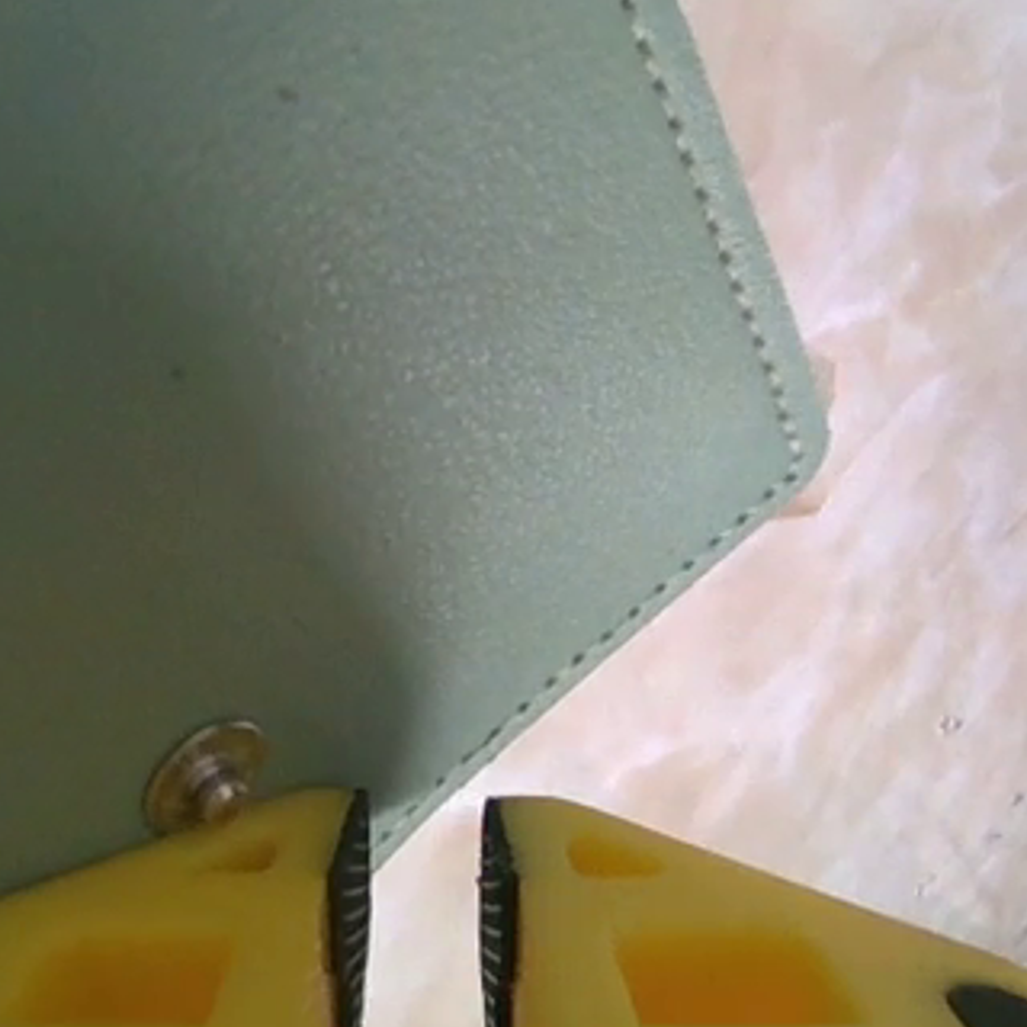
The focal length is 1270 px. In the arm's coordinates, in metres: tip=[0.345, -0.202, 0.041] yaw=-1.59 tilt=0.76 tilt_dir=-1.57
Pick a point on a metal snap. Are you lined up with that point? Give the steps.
Metal snap: pixel (207, 768)
Spot straight below the gripper: (388, 823)
Offset right in the picture ~ -0.014 m
Offset up in the picture ~ 0.013 m
Picture right, in the arm's axes = (cos(yaw), sin(yaw)) = (cos(-1.59), sin(-1.59)) = (-0.019, -1.000)
Picture up, in the arm's axes = (-sin(yaw), cos(yaw)) = (1.000, -0.019)
Move = offset right * picture right + offset up * picture up = -0.014 * (-0.019, -1.000) + 0.013 * (1.000, -0.019) = (0.013, 0.014) m
Goal = tip + move = (0.345, -0.202) + (0.013, 0.014) = (0.358, -0.188) m
Distance to move = sqrt(0.013**2 + 0.014**2) = 0.019 m
Lined up (within 0.02 m)? 0.019 < 0.02, so yes
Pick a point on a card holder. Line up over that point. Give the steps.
Card holder: pixel (117, 348)
Spot straight below the gripper: (388, 823)
Offset right in the picture ~ -0.016 m
Offset up in the picture ~ 0.043 m
Picture right, in the arm's axes = (cos(yaw), sin(yaw)) = (cos(-1.59), sin(-1.59)) = (-0.019, -1.000)
Picture up, in the arm's axes = (-sin(yaw), cos(yaw)) = (1.000, -0.019)
Move = offset right * picture right + offset up * picture up = -0.016 * (-0.019, -1.000) + 0.043 * (1.000, -0.019) = (0.043, 0.015) m
Goal = tip + move = (0.345, -0.202) + (0.043, 0.015) = (0.388, -0.187) m
Distance to move = sqrt(0.043**2 + 0.015**2) = 0.046 m
Lined up before moving (within 0.02 m)? 0.046 >= 0.02, so no
